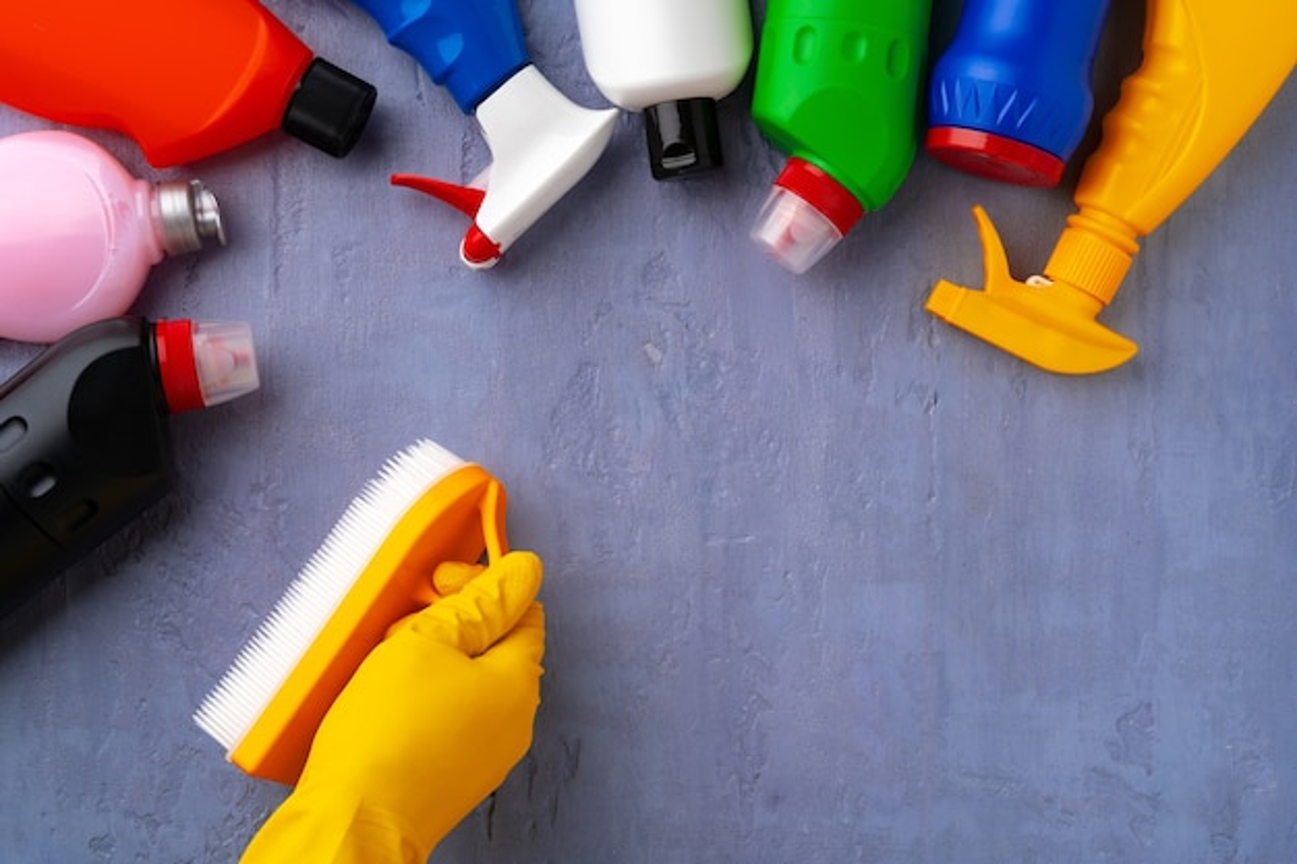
Is it the yellow spray trigger or the white bristle that's larger? the white bristle
What is the longest measurement of the red bottle cap seen at (995, 156)? approx. 2.4 inches
Could you tell me the width of the black bottle cap seen at (330, 108)? approx. 1.4 inches
Quick question, how long is the yellow scrub brush? approx. 6.5 inches
What is the distance between the camera and the red bottle cap seen at (995, 156)? approx. 36.7 inches
